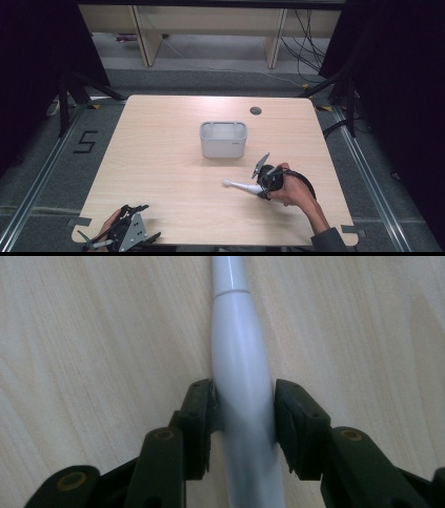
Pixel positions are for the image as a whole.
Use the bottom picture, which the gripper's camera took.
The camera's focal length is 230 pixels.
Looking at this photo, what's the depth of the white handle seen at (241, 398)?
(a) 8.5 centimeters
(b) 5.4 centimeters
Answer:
a
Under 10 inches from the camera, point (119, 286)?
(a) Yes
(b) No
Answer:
a
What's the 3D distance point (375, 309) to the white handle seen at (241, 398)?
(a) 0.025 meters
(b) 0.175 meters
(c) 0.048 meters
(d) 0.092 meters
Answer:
d
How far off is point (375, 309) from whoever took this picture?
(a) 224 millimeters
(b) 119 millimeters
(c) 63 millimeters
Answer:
b
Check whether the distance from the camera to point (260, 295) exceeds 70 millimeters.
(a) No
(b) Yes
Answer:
b
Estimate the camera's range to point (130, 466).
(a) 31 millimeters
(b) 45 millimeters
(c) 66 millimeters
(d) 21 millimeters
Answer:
c
